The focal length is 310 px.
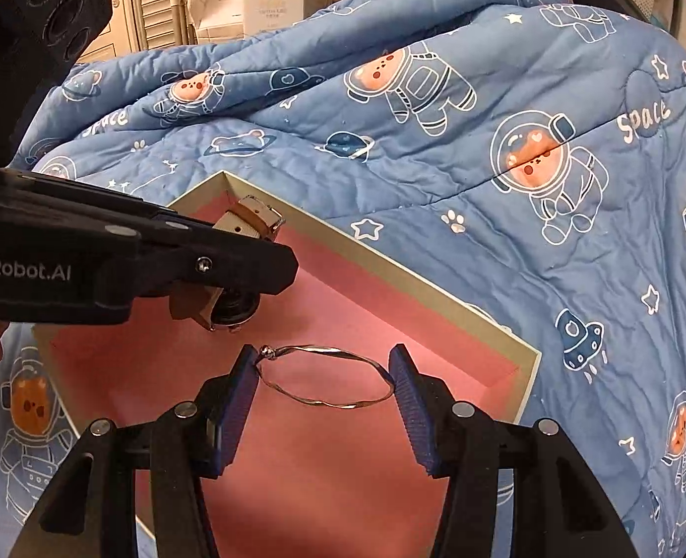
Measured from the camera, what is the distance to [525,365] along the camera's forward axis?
0.12 metres

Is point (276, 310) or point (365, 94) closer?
point (276, 310)

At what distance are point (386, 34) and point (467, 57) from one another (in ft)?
0.33

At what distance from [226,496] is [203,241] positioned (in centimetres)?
11.8

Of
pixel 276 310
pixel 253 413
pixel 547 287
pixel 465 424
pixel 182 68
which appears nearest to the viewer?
pixel 465 424

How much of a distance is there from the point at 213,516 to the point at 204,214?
171 millimetres

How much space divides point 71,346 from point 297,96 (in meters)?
0.28

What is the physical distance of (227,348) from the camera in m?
0.15

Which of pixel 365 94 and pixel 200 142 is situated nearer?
pixel 365 94

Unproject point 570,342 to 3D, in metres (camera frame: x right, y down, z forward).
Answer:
(0.162, 0.046, 0.169)

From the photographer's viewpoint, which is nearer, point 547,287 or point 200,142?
point 547,287

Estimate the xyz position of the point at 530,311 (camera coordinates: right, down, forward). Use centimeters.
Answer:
(13.0, 2.3, 18.1)

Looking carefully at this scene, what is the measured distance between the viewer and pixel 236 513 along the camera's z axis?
0.344ft

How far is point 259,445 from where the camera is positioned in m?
0.13

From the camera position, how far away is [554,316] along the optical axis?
0.592ft

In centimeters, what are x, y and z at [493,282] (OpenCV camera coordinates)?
(10.4, 0.3, 19.3)

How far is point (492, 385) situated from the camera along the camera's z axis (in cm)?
14.0

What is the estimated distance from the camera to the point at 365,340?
163 millimetres

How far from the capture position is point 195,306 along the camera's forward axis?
0.343 ft

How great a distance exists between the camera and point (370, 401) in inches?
5.68

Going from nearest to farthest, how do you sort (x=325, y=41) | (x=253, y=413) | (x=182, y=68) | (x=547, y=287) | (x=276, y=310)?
(x=253, y=413) < (x=276, y=310) < (x=547, y=287) < (x=325, y=41) < (x=182, y=68)

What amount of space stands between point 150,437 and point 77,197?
8.7cm
